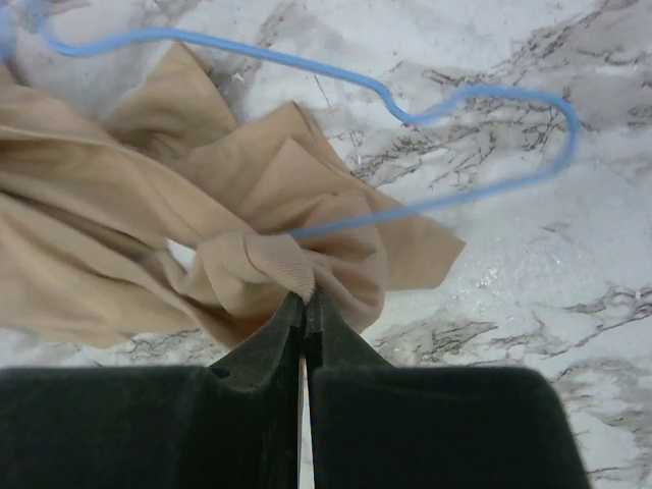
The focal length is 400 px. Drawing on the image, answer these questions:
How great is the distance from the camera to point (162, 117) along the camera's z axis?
0.792 feet

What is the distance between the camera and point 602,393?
0.240 metres

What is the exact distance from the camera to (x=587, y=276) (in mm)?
230

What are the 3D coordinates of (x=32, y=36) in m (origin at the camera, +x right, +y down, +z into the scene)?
(-0.195, -0.139, 0.262)

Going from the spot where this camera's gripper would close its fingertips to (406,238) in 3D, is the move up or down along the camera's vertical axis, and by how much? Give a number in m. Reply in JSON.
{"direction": "up", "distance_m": 0.023}

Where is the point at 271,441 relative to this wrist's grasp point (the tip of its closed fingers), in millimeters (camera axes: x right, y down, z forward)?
(-1, 10, -92)

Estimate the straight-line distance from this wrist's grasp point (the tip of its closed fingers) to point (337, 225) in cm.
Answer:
7.6

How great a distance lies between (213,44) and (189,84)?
3.0 centimetres

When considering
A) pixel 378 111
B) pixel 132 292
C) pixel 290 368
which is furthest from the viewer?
pixel 378 111

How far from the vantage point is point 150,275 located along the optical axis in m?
0.194

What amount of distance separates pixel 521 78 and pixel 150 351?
0.980 feet

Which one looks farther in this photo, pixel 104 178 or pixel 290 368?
pixel 104 178

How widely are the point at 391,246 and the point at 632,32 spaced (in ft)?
0.542

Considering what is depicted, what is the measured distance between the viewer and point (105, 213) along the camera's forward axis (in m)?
0.200

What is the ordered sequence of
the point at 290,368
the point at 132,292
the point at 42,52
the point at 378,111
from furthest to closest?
the point at 42,52
the point at 378,111
the point at 132,292
the point at 290,368

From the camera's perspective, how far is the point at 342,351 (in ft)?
0.285

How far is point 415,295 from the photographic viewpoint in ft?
0.818

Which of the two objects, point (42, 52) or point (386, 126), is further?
point (42, 52)

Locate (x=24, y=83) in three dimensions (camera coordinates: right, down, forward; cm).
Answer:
(-20.6, -11.1, 26.9)

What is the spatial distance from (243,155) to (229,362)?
177mm

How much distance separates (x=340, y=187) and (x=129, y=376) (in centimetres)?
20.6

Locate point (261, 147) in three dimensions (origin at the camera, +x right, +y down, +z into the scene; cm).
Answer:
(-3.9, -5.9, 23.7)

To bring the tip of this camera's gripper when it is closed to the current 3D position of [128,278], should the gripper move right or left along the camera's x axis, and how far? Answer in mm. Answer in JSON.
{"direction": "left", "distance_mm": 93}

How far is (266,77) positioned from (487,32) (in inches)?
5.01

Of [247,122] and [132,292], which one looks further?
[247,122]

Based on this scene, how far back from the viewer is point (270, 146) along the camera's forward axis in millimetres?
236

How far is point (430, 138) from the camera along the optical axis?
0.231 meters
